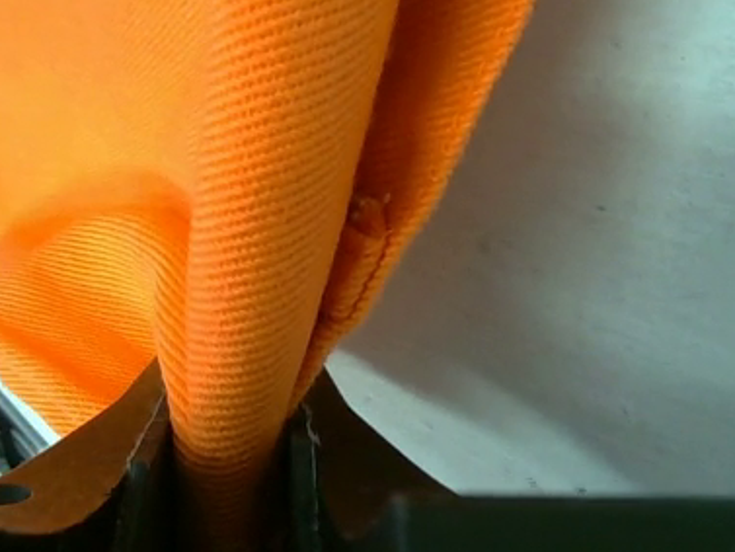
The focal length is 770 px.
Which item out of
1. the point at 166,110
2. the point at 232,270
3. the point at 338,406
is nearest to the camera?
the point at 232,270

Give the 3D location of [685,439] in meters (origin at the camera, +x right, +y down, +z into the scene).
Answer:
(0.049, 0.025, 0.124)

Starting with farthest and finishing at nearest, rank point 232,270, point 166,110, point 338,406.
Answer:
point 166,110
point 338,406
point 232,270

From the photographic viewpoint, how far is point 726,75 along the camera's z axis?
0.100m

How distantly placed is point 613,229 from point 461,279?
0.033m

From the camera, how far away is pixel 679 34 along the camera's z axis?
10.1 cm

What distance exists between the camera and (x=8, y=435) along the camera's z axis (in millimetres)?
521

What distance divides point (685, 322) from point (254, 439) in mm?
65

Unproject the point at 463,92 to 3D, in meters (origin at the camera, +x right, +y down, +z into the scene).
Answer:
(0.012, -0.023, 0.100)

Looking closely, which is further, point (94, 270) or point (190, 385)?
point (94, 270)

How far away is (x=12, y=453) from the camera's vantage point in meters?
0.532

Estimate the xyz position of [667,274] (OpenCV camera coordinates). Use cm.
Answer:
(4.3, 0.0, 11.5)

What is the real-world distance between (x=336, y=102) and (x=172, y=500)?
5.0 cm

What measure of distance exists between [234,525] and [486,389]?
0.064m

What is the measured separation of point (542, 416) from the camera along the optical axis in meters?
0.143

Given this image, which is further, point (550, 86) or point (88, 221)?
point (88, 221)

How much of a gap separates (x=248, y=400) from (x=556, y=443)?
7.0cm

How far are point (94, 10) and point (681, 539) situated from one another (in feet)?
0.533

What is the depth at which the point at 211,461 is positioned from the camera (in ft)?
0.323

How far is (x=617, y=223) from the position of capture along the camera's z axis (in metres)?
0.118

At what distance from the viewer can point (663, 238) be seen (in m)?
0.114

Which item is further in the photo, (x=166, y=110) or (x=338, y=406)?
(x=166, y=110)

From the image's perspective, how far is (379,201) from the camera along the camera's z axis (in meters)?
0.102
